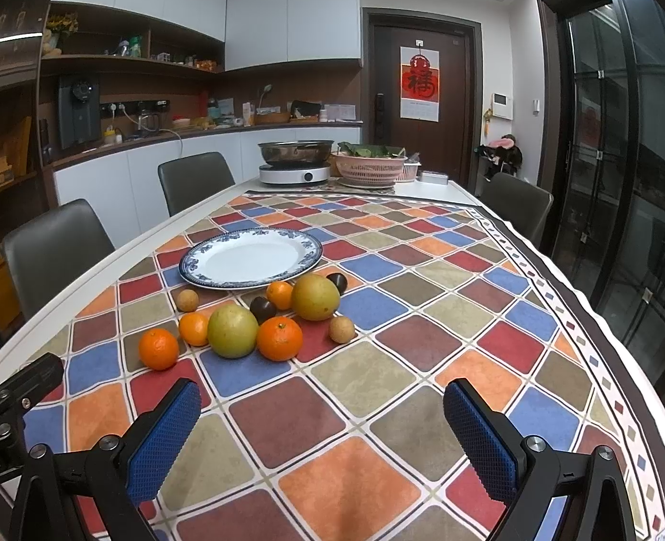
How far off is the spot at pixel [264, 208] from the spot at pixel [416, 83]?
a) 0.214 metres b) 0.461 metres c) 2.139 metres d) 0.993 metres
c)
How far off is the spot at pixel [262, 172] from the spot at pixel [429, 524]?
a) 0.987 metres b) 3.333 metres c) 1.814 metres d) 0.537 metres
a)
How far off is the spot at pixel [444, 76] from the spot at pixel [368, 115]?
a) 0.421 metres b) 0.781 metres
b)
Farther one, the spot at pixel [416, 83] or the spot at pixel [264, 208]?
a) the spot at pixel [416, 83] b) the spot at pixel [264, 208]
a)
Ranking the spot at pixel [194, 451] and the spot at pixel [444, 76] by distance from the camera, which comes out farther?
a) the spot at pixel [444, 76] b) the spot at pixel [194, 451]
a)
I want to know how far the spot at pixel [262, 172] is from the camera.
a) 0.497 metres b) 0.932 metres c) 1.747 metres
b)
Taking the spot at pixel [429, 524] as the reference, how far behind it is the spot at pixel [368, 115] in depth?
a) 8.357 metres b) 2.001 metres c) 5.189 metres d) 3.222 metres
b)
